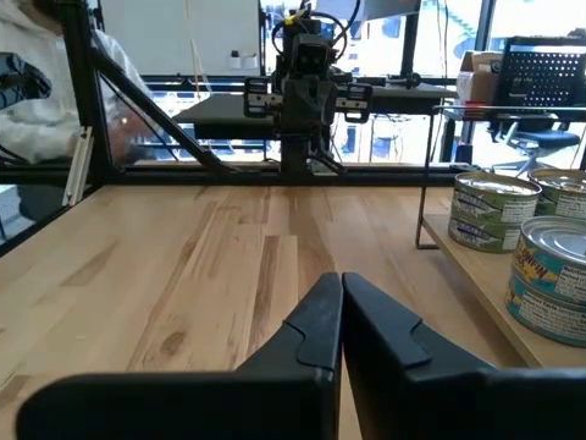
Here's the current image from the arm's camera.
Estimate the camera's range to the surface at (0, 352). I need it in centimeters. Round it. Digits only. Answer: 34
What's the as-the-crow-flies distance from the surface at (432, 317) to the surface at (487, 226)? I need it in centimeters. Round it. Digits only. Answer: 11
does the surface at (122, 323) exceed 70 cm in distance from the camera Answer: no
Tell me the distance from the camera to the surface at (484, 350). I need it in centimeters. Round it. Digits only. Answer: 34
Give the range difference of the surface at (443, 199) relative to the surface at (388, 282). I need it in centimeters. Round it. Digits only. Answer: 25
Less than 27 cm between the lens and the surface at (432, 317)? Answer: no
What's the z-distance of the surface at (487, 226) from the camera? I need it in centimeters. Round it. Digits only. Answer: 40
